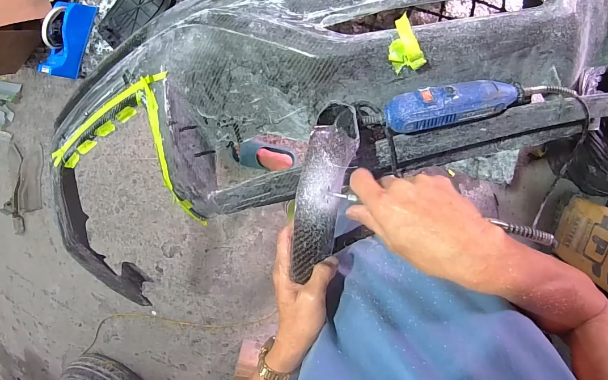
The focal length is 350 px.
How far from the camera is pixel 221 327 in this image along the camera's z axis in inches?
63.15

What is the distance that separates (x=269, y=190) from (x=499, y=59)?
38.0cm

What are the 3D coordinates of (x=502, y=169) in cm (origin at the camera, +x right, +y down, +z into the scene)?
(34.3, -3.2, 53.4)

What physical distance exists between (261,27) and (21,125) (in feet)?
6.394

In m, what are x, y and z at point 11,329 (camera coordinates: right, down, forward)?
(-2.391, 1.184, 1.921)

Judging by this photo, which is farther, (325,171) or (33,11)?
(33,11)

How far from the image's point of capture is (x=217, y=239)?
149.2 cm

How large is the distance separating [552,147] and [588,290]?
1.377 metres

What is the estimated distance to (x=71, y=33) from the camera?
0.531 meters

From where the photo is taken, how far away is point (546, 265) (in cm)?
25.3

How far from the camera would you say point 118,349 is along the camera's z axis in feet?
5.680

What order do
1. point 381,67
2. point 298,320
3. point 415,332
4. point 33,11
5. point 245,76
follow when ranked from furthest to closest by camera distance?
1. point 33,11
2. point 245,76
3. point 381,67
4. point 298,320
5. point 415,332

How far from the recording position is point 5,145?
1512 mm

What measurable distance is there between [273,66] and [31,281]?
235.9 cm

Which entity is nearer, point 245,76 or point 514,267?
point 514,267

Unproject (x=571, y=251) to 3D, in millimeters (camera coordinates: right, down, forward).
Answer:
(1176, 286, 1188)

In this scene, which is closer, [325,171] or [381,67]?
[325,171]

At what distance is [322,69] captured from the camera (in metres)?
0.396

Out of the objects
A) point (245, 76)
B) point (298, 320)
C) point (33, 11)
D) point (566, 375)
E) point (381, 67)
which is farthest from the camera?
point (33, 11)

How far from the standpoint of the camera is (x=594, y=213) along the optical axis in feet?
3.582

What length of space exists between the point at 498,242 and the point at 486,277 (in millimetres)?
30

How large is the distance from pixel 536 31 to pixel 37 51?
39.71 inches

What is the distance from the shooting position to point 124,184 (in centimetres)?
147.2
